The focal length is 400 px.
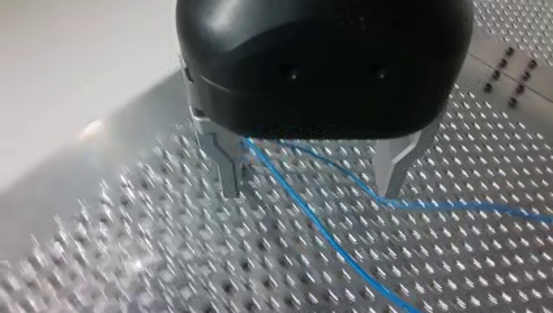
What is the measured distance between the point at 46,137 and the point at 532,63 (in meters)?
0.544

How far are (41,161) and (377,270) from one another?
27.5 centimetres

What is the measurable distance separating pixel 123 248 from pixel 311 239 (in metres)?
0.139

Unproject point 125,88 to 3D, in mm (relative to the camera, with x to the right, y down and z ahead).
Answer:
(-142, -74, 365)

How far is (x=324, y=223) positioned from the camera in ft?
1.055

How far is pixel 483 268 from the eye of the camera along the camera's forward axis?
0.324 metres

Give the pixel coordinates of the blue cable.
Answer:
(311, 215)

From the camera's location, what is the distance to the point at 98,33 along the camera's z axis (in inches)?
15.61

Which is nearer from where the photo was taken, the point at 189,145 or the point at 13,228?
the point at 13,228

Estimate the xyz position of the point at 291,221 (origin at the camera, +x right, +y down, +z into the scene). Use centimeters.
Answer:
(0.8, 4.2, 31.8)

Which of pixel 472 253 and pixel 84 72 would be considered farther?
pixel 84 72

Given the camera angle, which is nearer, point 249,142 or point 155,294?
point 155,294

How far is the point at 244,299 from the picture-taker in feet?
0.915

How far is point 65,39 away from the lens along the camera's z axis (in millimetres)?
384

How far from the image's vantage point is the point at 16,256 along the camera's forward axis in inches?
10.61

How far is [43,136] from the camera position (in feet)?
1.060

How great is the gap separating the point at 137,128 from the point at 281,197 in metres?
0.138

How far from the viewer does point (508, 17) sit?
1.788ft
